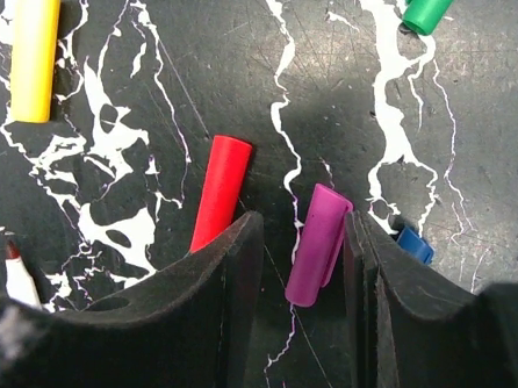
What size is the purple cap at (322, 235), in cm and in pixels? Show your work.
Physical size ≈ 4.1 cm
Edges: (302, 305), (335, 191)
Apparent size = √((335 - 302)² + (305 - 191)²) = 119 px
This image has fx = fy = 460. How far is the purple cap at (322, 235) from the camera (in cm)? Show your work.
Depth = focal length · physical size / apparent size = 460 · 4.1 / 119 = 15.8 cm
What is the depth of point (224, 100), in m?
0.155
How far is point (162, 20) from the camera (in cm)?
15.1
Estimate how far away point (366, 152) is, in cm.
15.8
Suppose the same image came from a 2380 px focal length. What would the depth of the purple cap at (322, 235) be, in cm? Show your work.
Depth = focal length · physical size / apparent size = 2380 · 4.1 / 119 = 82.0 cm
